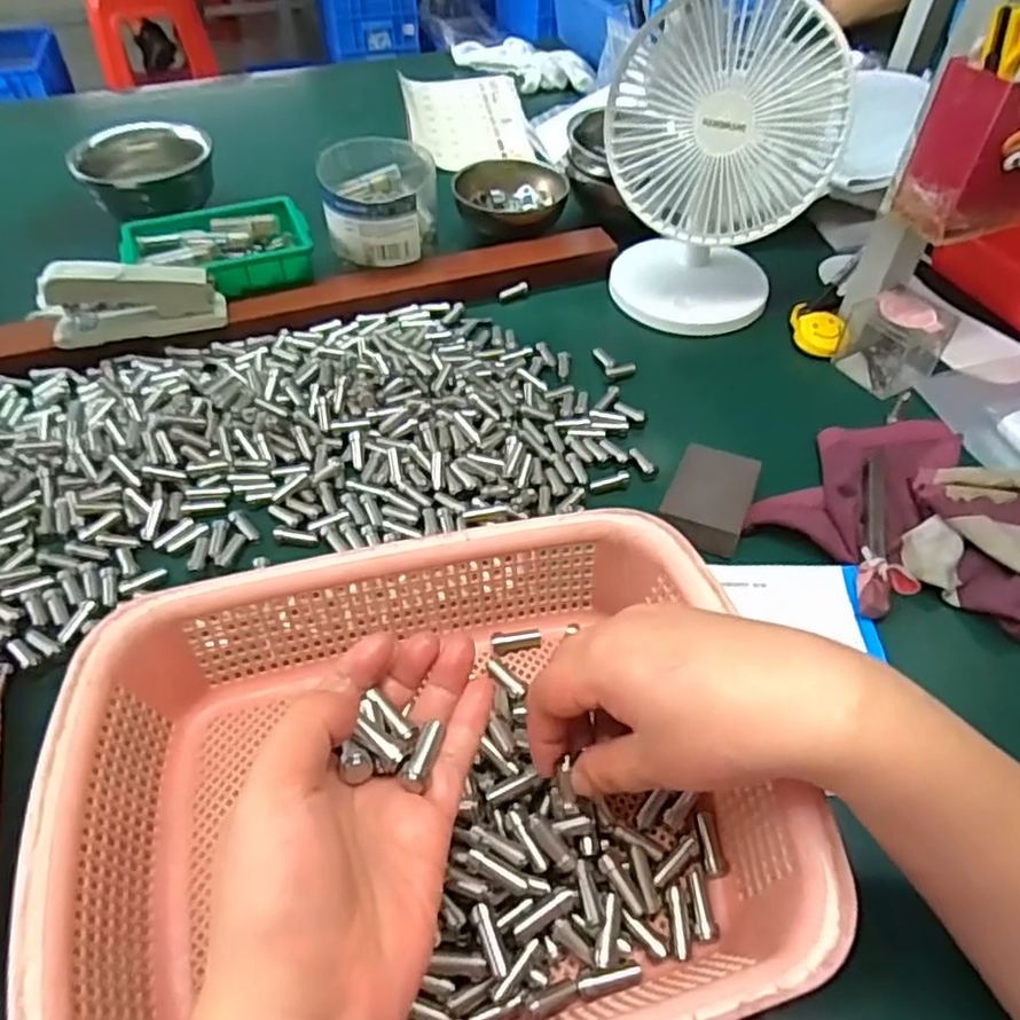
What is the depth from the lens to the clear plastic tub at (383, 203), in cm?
66.1
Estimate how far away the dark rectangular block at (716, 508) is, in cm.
47.8
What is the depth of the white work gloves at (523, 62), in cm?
96.2
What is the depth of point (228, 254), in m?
0.606
